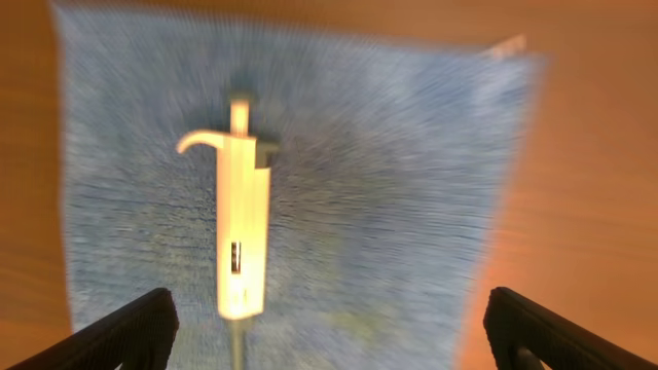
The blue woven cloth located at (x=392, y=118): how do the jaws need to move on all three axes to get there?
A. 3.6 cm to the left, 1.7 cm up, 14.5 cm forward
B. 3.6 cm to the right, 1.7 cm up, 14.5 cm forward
B. 3.6 cm to the right, 1.7 cm up, 14.5 cm forward
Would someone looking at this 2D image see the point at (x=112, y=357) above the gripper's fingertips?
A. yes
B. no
B. no
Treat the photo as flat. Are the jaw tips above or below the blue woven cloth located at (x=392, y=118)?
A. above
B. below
B. below
